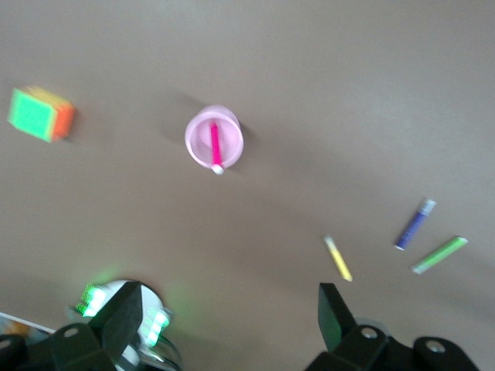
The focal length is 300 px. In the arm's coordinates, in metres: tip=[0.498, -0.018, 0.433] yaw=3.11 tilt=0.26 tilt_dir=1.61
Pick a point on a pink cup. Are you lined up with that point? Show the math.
Pink cup: at (233, 148)
Where the gripper would land: (238, 154)
Gap right in the image ~ -0.010 m
Gap up in the image ~ -0.002 m
Image right, in the arm's axes = (cos(yaw), sin(yaw)) = (cos(3.11), sin(3.11)) = (-1.000, 0.032)
Image up, in the arm's axes = (-sin(yaw), cos(yaw)) = (-0.032, -1.000)
Move = gap right * image right + gap up * image up = -0.010 * (-1.000, 0.032) + (-0.002) * (-0.032, -1.000) = (0.010, 0.002) m
New position = tip + move = (0.498, -0.018) + (0.010, 0.002) = (0.508, -0.016) m
Distance to move = sqrt(0.010**2 + 0.002**2) = 0.010 m
Lined up (within 0.02 m)? 0.010 < 0.02, so yes
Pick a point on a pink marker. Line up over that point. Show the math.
Pink marker: at (217, 164)
Where the gripper would land: (238, 154)
Gap right in the image ~ -0.034 m
Gap up in the image ~ -0.013 m
Image right, in the arm's axes = (cos(yaw), sin(yaw)) = (cos(3.11), sin(3.11)) = (-1.000, 0.032)
Image up, in the arm's axes = (-sin(yaw), cos(yaw)) = (-0.032, -1.000)
Move = gap right * image right + gap up * image up = -0.034 * (-1.000, 0.032) + (-0.013) * (-0.032, -1.000) = (0.034, 0.012) m
New position = tip + move = (0.498, -0.018) + (0.034, 0.012) = (0.532, -0.006) m
Distance to move = sqrt(0.034**2 + 0.012**2) = 0.036 m
Lined up to begin with (within 0.02 m)? 0.036 >= 0.02, so no
